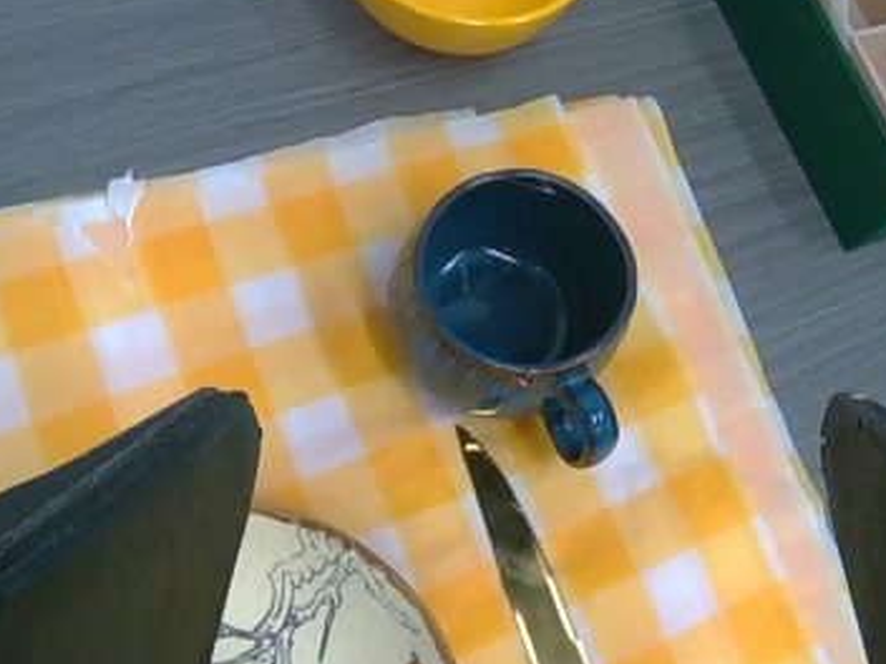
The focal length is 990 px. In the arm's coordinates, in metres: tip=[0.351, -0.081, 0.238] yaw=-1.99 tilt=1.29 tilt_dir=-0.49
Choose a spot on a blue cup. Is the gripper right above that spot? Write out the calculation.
Blue cup: pixel (514, 275)
Where the gripper would land: (404, 578)
Error right in the image ≈ 0.038 m
Error up in the image ≈ 0.119 m
Image right, in the arm's axes = (cos(yaw), sin(yaw)) = (cos(-1.99), sin(-1.99)) = (-0.407, -0.913)
Image up, in the arm's axes = (-sin(yaw), cos(yaw)) = (0.913, -0.407)
Move = error right * image right + error up * image up = 0.038 * (-0.407, -0.913) + 0.119 * (0.913, -0.407) = (0.093, -0.083) m
Target = tip + move = (0.351, -0.081) + (0.093, -0.083) = (0.444, -0.164) m
Distance to move = sqrt(0.093^2 + (-0.083)^2) = 0.125 m
Lined up (within 0.02 m)? 0.125 >= 0.02, so no
